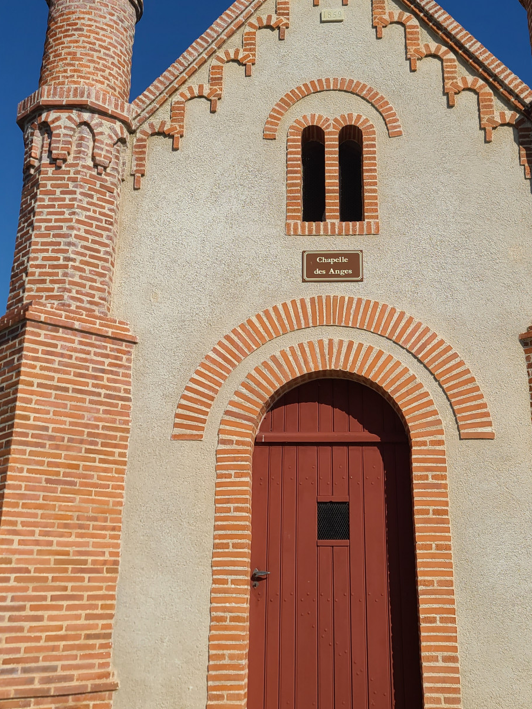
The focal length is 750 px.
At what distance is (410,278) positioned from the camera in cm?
729

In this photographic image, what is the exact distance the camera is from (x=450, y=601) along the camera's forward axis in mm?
6370

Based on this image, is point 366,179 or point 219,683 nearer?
point 219,683

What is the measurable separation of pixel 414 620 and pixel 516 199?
13.6 ft

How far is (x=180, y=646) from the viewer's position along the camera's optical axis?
6.67m

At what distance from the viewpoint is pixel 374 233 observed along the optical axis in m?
7.51

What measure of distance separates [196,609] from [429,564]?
6.68 ft

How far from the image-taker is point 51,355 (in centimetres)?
698

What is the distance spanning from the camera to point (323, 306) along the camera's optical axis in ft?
23.9

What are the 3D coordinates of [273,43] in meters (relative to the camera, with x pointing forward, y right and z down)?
(8.45, 0.08, -3.61)

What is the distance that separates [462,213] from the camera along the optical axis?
7425 mm

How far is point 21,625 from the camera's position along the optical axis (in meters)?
6.37

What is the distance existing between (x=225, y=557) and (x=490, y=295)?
3.44m

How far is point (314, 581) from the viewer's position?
22.5 ft

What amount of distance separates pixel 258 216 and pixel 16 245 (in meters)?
2.47

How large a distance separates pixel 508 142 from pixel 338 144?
5.95 ft

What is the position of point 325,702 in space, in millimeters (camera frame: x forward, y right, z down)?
(6620, 516, 2941)

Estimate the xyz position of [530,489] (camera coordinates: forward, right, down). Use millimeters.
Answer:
(6507, 2310, 1177)

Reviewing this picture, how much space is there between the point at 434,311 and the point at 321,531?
231 cm

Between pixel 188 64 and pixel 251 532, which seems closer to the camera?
pixel 251 532
